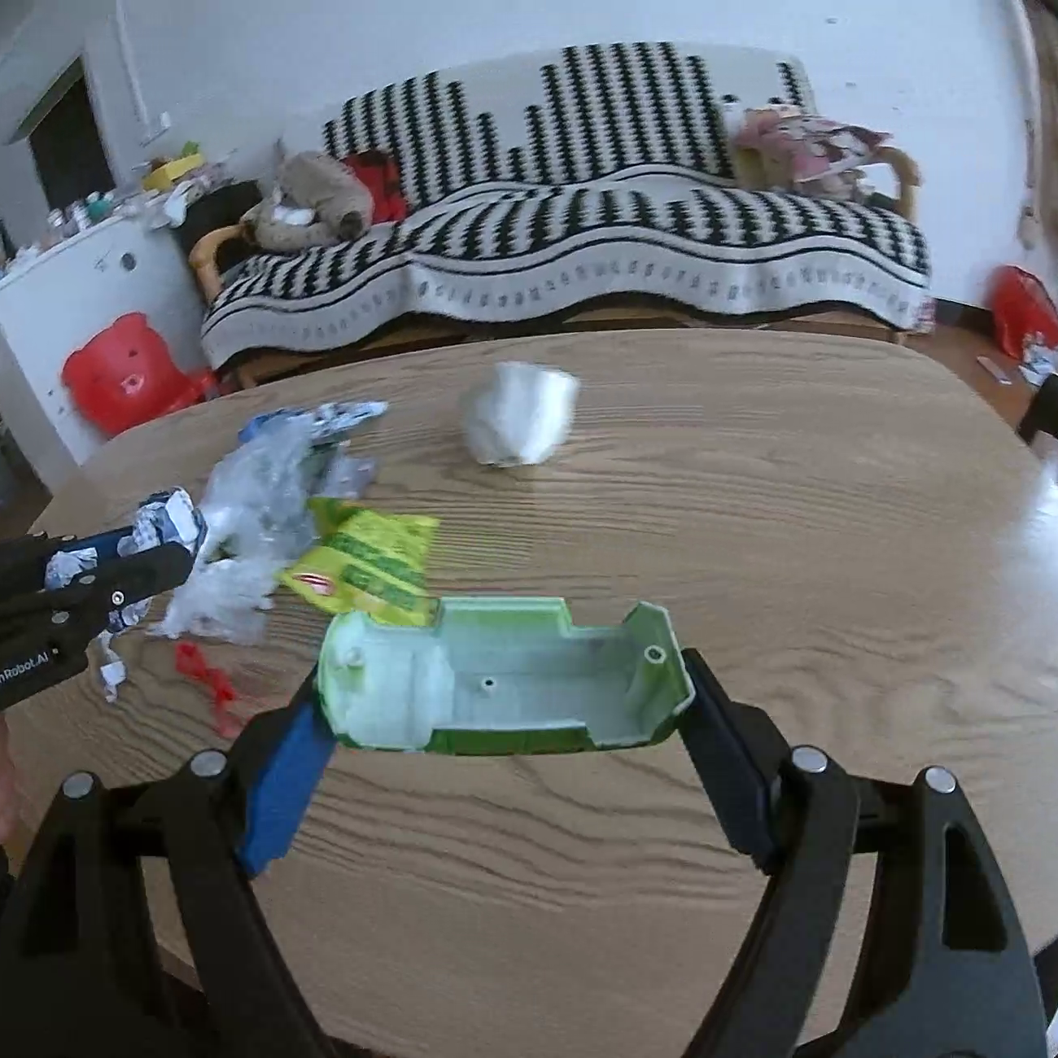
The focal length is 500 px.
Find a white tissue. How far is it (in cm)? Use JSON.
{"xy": [518, 417], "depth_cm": 29.0}
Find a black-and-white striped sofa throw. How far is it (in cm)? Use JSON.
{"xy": [568, 177], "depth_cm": 107.5}
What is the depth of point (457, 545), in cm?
29.1
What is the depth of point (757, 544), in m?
0.248
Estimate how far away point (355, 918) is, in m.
0.154
